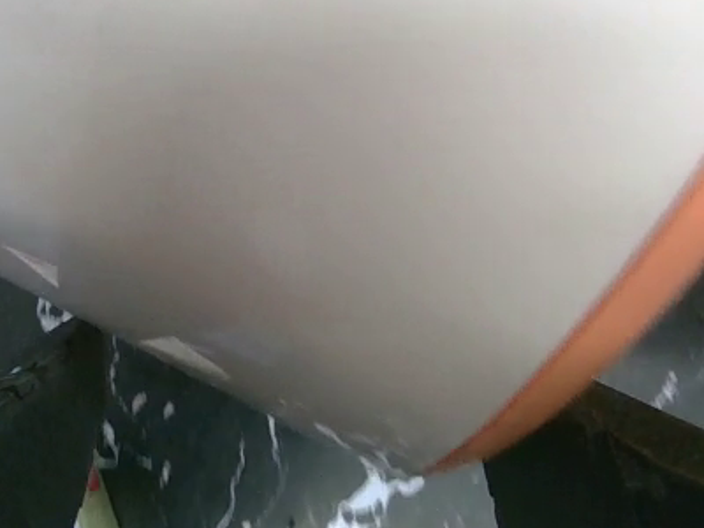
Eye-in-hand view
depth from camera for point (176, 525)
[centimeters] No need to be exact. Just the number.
29
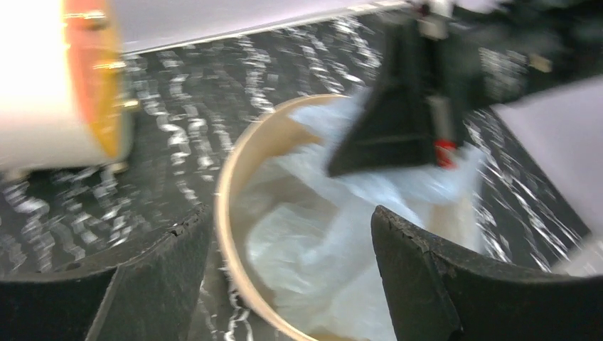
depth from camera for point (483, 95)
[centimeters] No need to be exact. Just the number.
18
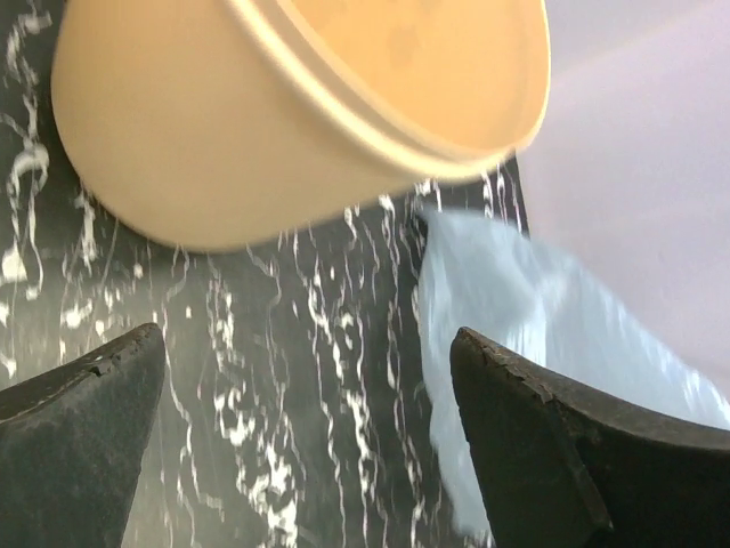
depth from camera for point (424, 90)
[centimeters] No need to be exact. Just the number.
33
